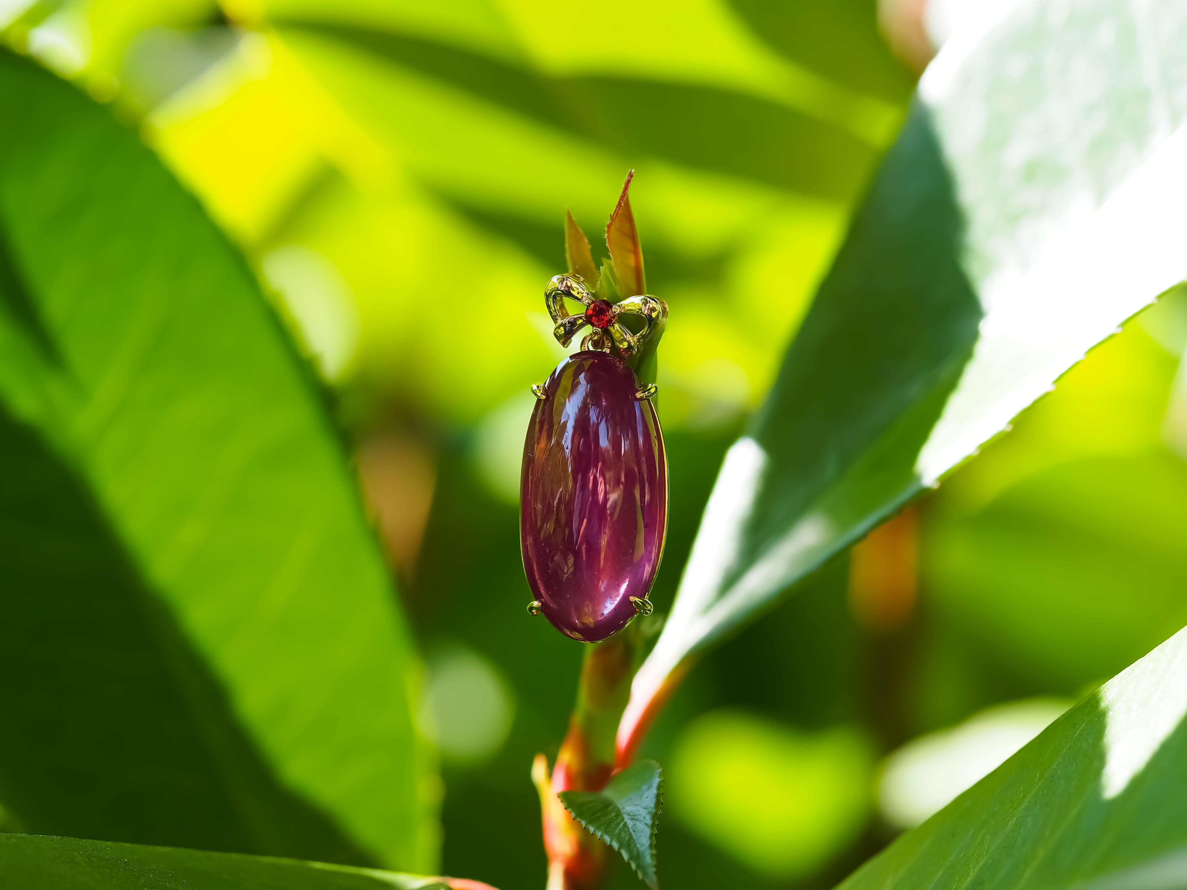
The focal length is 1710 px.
What's the distance to the purple gemstone at 591,497 from the camera position (cm)? Digits only.
=> 12.1
How far is the yellow gold metal at 615,329 from me, looking through this camera (cm)? Digits only.
=> 12.2
Distance of the sunlit leaf at 626,246 from the lens (cm)? Digits only.
=> 11.4
Find the depth of pixel 90,274. Report lengths in cm. Digits only.
=> 13.6
